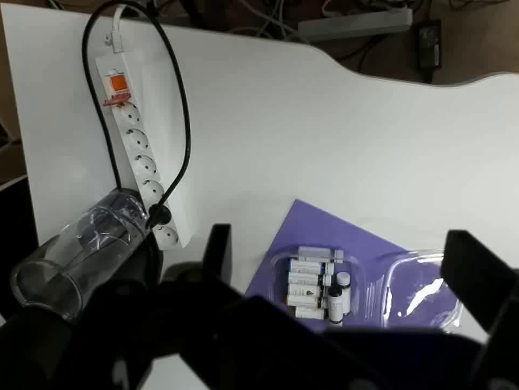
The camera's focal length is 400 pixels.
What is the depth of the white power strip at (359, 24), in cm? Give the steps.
Actual size ≈ 33.7 cm
Edges: (299, 33), (412, 18)
Size in the image = √((412 − 299)² + (33 − 18)²) = 114 px
Distance = focal length × actual size / size in the image = 400 × 33.7 / 114 = 118.2 cm
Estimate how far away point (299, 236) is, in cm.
66.7
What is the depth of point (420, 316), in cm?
69.4
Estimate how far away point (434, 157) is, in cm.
57.7
